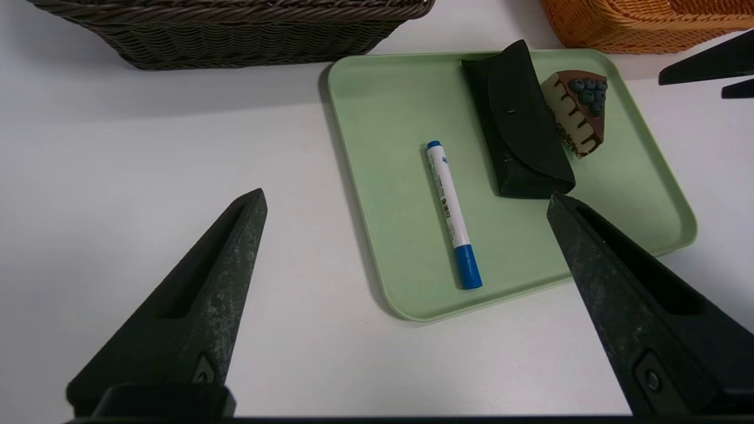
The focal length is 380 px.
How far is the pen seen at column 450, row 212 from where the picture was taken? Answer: 34.6 cm.
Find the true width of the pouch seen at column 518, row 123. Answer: 7.3 cm.
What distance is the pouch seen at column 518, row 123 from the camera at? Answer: 37.8 cm.
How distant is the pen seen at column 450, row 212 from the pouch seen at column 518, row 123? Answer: 11.9 cm.
